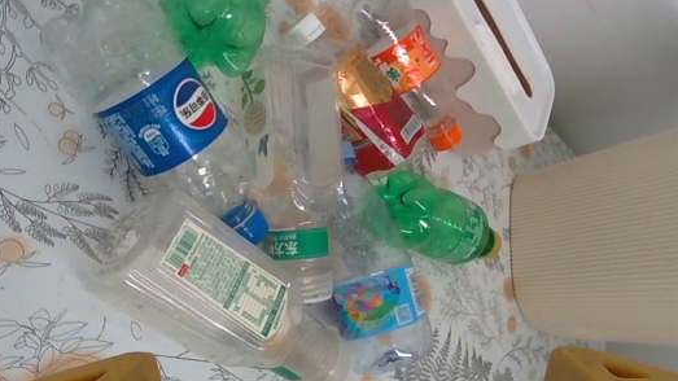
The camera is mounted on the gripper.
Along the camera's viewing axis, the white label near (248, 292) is 26.2 cm out.
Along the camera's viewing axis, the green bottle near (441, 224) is 41.0 cm out.
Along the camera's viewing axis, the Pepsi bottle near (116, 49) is 23.8 cm out.
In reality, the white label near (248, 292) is 2.7 cm wide.
